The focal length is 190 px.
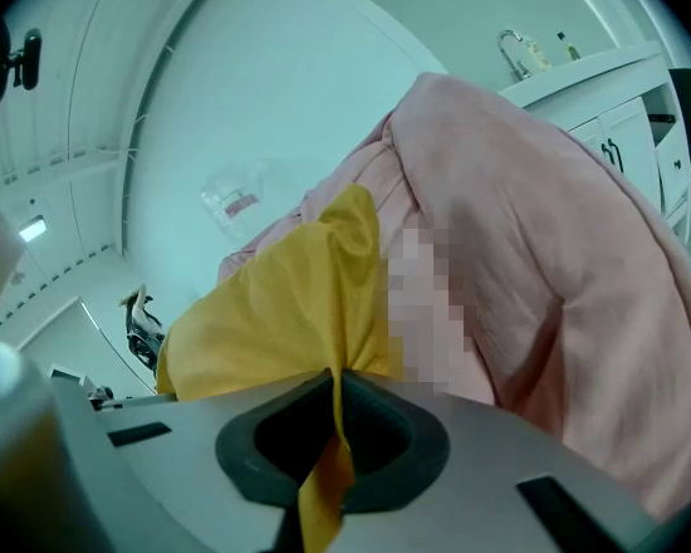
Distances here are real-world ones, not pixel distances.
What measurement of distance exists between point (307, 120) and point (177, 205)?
139.7cm

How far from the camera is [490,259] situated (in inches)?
5.74

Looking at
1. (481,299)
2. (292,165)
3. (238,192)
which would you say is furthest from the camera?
(292,165)

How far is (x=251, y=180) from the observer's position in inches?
33.15

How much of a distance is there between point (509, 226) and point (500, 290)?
57 mm

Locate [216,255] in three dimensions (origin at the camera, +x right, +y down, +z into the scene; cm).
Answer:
(-109.3, -17.8, 140.9)

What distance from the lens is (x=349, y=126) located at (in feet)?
2.43

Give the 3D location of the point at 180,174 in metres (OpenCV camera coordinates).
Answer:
(-1.325, -0.835, 1.109)

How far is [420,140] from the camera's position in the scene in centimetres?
19.4

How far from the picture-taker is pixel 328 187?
11.88 inches

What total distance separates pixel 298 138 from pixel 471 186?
0.98m

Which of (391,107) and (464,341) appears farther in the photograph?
(391,107)

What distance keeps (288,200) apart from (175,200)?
123.2 centimetres

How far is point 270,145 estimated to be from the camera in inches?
34.16

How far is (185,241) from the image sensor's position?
145.8cm

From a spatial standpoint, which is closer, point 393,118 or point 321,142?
point 393,118

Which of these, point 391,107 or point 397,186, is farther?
point 391,107

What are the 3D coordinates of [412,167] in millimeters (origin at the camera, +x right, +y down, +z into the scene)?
(89, -143, 223)

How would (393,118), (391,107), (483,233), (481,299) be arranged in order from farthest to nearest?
(391,107) → (393,118) → (481,299) → (483,233)

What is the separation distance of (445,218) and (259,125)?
3.783 feet

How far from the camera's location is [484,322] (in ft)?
0.56

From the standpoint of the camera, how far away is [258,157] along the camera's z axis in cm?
92.0

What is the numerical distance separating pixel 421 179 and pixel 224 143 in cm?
132.0
